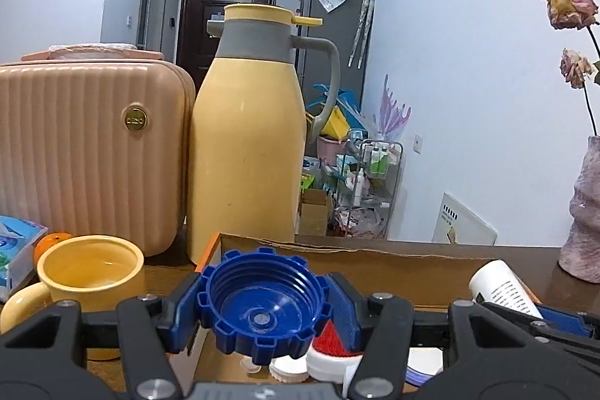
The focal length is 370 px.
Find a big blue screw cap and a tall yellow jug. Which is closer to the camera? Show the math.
Big blue screw cap: at (262, 308), depth ~ 14.3 cm
Tall yellow jug: at (247, 141), depth ~ 39.3 cm
Comparison: 14.3 < 39.3
Answer: big blue screw cap
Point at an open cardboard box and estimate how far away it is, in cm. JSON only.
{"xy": [348, 255], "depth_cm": 38.1}
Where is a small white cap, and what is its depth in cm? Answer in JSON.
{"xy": [288, 370], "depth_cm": 27.4}
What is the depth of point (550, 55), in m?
0.798
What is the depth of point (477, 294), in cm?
18.6
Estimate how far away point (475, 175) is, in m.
1.243
